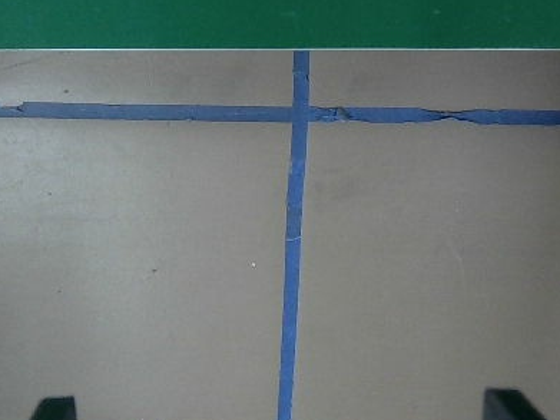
Range to pixel (33, 83)?
(A) 15.8 inches
(B) 57.2 inches
(C) 30.0 inches
(D) 8.3 inches
A
What depth would a depth sensor at the camera report for pixel (69, 287)?
(A) 73.6 inches
(B) 28.5 inches
(C) 17.7 inches
(D) 45.8 inches
C
What's the z-distance of pixel (532, 339) from the camera?
(A) 18.9 inches
(B) 4.7 inches
(C) 9.4 inches
A
